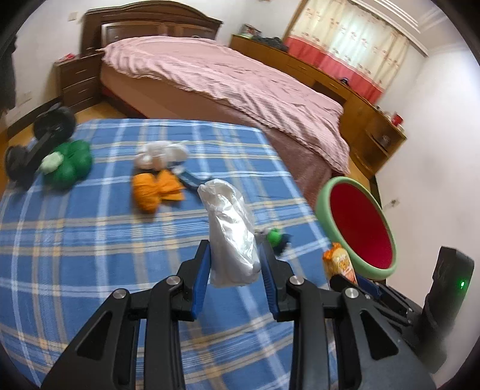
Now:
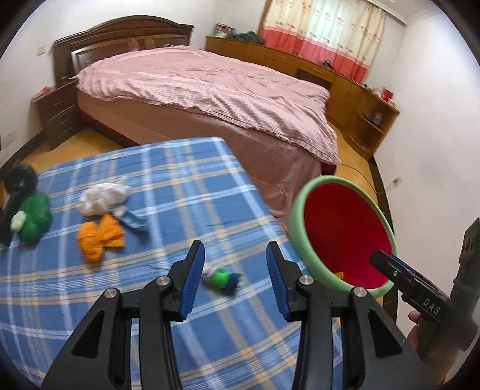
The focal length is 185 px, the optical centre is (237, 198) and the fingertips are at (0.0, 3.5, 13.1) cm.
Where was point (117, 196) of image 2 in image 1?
[179, 155]
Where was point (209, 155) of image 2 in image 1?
[252, 142]
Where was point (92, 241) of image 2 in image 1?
[150, 190]
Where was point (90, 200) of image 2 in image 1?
[150, 154]
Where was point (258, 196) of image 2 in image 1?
[294, 182]
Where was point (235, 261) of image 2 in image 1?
[281, 227]
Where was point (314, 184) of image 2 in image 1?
[336, 181]
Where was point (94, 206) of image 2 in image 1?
[153, 160]
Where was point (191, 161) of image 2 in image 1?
[238, 143]
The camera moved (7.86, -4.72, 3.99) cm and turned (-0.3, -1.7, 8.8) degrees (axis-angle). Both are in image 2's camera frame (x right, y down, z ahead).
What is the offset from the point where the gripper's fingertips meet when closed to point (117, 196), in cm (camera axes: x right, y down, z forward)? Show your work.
Same point in image 1: (179, 155)
Lens distortion: too large to triangulate
Estimated depth ≈ 20.9 cm
Right of the camera ≈ -16.1 cm
Down from the camera ≈ -0.3 cm
From the fingertips = (right, down, depth) − fingertips = (-16.1, -0.3, 20.9) − (0.0, 3.5, 13.1) = (-16.1, -3.8, 7.8) cm
Is that point where the fingertips would close? no
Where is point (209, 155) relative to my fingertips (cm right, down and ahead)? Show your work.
Same point in image 1: (252, 142)
Lens distortion: small
Corrected for the turn = (252, 142) rotated by (0.3, 1.7, -8.8) degrees = (249, 139)
Shift in x = 249 − 209 = 40 px
Pixels from centre = 249 − 237 = 12 px
Depth = (focal length × move right − pixels from centre × move ahead) ÷ shift = (185 × 7.86 − 12 × 3.99) ÷ 40 = (1454.1 − 47.88) ÷ 40 = 1406.22 ÷ 40 = 35.2 cm
Right of the camera ≈ -5.6 cm
Down from the camera ≈ -8.3 cm
From the fingertips = (right, down, depth) − fingertips = (-5.6, -8.3, 35.2) − (0.0, 3.5, 13.1) = (-5.6, -11.8, 22.1) cm
Is that point where the fingertips would close? no
